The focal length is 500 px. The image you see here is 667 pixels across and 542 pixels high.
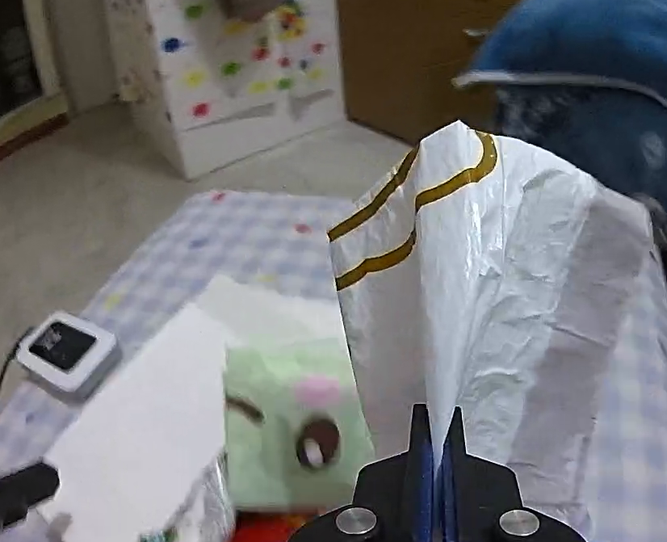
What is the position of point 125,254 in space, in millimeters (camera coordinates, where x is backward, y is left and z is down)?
(-1291, 577, -52)

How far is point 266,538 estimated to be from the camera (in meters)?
0.214

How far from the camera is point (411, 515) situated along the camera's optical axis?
0.078 m

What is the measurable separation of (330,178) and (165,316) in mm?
1096

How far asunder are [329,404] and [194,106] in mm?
1397

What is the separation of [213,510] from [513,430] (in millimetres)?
147

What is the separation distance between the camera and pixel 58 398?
1.036 feet

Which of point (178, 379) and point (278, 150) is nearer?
point (178, 379)

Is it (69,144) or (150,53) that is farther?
(69,144)

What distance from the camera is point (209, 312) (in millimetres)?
275

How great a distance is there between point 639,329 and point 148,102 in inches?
67.51

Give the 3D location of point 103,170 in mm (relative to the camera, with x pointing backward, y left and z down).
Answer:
(-1810, 927, -397)

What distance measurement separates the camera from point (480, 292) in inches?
4.37

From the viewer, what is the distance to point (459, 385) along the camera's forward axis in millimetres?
105

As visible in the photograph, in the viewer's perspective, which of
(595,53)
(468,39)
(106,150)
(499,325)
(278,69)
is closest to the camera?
(499,325)

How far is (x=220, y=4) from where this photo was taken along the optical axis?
128.6 centimetres

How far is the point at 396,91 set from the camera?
1.462 metres

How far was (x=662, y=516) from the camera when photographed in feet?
0.631

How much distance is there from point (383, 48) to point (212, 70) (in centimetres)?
51.9

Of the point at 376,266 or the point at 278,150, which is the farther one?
the point at 278,150

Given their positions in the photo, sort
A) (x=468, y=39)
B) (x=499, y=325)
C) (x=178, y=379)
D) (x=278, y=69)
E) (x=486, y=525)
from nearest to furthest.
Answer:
(x=486, y=525) → (x=499, y=325) → (x=178, y=379) → (x=468, y=39) → (x=278, y=69)

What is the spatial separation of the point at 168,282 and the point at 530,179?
0.340 meters

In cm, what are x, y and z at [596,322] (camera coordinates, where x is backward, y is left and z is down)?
(-12.8, -7.5, 1.5)
